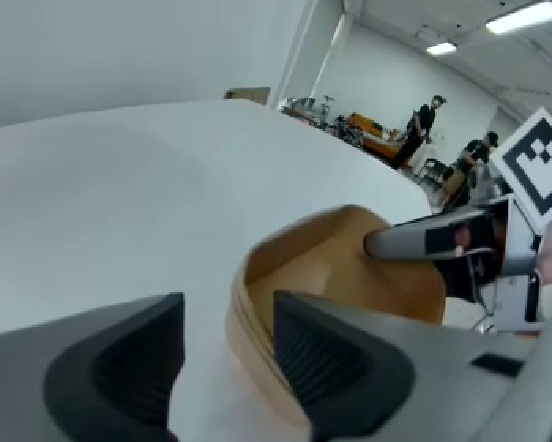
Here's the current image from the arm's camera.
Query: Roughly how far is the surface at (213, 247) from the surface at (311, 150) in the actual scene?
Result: About 14.6 in apart.
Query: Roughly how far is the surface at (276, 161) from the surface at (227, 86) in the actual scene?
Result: About 28.3 in apart.
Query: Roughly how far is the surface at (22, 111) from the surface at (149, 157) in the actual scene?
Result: About 10.9 in apart.
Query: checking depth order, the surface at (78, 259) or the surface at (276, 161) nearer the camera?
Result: The surface at (78, 259) is nearer the lens.
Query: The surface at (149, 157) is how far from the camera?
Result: 10.7 in or so.
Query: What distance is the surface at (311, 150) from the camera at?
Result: Somewhere near 20.1 in.
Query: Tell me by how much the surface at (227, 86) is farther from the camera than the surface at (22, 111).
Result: About 26.3 in further away.
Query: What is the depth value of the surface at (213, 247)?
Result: Its depth is about 8.4 in.
